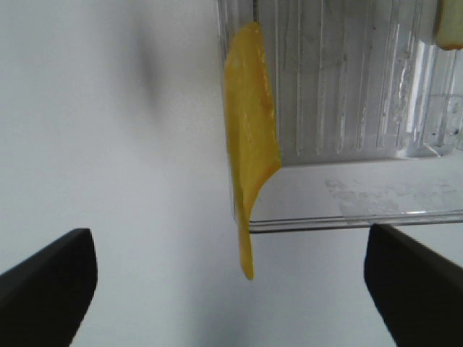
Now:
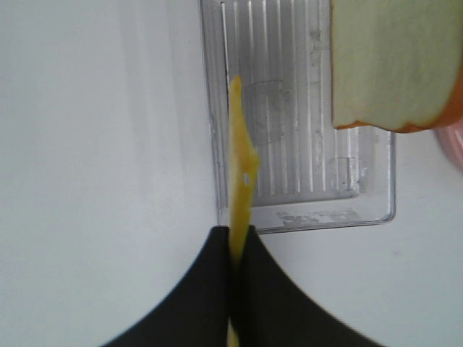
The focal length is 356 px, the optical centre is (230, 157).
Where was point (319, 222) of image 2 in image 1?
[399, 210]
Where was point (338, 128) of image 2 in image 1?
[447, 47]
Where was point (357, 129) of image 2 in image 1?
out of view
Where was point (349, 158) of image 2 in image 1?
[449, 96]
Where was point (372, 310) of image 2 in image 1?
hidden
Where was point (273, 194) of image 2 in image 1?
[320, 150]
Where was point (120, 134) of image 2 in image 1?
[73, 53]
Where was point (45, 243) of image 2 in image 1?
out of view
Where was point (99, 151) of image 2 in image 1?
[44, 82]
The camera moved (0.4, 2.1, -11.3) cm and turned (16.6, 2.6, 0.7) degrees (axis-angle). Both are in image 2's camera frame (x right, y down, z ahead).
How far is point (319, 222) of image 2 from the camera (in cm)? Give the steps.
Same point in image 1: (399, 210)
Lens distortion: small
Without the rotation = (399, 210) rotated by (-16.6, -2.6, -0.7) degrees = (395, 319)
Parallax in y = 319 - 222 = 97 px
Pixels from centre = 319 - 157 = 162 px
Depth = (focal length * move down - pixels from centre * move ahead) / parallax = (356 * 2.1 - 162 * (-11.3)) / 97 = (747.6 - (-1830.6)) / 97 = 2578.2 / 97 = 26.6 cm
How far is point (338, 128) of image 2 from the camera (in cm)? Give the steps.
Same point in image 1: (447, 47)
Lens distortion: small
Without the rotation = (447, 47) rotated by (-16.6, -2.6, -0.7) degrees = (416, 152)
Parallax in x = 416 - 338 = 78 px
Pixels from centre = 416 - 230 = 186 px
Depth = (focal length * move right - pixels from centre * move ahead) / parallax = (356 * 0.4 - 186 * (-11.3)) / 78 = (142.4 - (-2101.8)) / 78 = 2244.2 / 78 = 28.8 cm
